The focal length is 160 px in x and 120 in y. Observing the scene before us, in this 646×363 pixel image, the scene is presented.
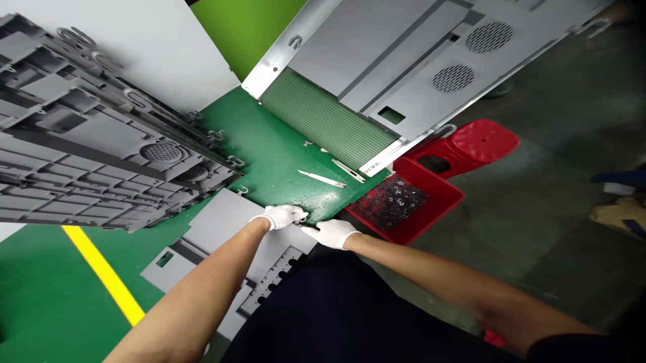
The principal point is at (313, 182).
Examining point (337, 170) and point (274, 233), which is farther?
point (337, 170)

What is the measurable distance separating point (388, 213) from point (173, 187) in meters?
1.275

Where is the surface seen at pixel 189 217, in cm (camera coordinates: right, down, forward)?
(-41.5, 15.7, 53.6)

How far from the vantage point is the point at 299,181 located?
1.738ft

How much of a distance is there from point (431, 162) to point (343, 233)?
4.068 feet

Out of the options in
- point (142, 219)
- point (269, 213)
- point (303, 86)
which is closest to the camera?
point (269, 213)

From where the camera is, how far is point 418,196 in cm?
124.4

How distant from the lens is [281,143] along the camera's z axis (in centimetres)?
56.9

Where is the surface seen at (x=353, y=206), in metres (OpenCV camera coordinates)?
(0.312, 0.246, 1.257)

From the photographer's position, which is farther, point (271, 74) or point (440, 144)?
point (440, 144)

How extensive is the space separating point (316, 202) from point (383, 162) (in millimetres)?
249

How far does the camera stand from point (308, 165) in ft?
1.774

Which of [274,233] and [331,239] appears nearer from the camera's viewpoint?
[331,239]

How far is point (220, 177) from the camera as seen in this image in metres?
0.481

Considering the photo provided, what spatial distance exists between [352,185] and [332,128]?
0.234 metres

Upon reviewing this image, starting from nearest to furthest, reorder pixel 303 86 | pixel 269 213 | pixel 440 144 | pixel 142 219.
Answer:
pixel 269 213, pixel 303 86, pixel 142 219, pixel 440 144

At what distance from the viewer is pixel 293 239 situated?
0.449m

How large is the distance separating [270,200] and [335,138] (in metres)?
0.322

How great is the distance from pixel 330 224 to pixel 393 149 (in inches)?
11.42

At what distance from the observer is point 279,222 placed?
1.244 ft

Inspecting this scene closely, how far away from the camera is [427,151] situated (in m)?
0.990

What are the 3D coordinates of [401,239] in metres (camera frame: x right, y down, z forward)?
(0.668, 0.577, 1.214)

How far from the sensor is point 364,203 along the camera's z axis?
1.255m
